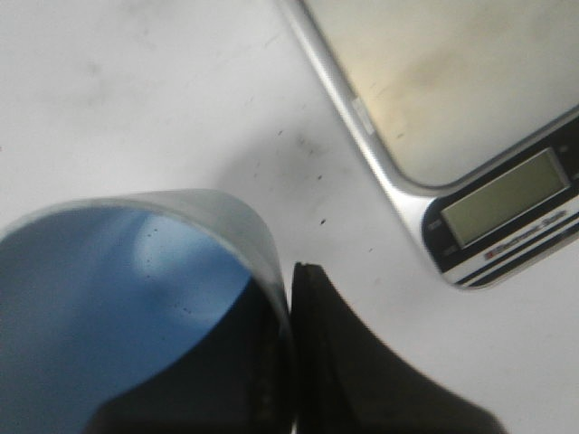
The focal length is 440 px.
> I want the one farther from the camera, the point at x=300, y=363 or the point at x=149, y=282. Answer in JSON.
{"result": "point at x=149, y=282"}
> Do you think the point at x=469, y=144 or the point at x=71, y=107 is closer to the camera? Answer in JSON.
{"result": "point at x=469, y=144"}
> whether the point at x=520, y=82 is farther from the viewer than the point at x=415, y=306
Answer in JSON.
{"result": false}
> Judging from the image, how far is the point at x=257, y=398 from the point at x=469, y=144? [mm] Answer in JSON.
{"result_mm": 156}
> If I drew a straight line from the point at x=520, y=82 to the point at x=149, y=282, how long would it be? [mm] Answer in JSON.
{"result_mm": 173}
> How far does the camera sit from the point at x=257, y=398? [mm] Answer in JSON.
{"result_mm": 62}
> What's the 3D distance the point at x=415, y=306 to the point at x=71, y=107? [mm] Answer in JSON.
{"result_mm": 205}
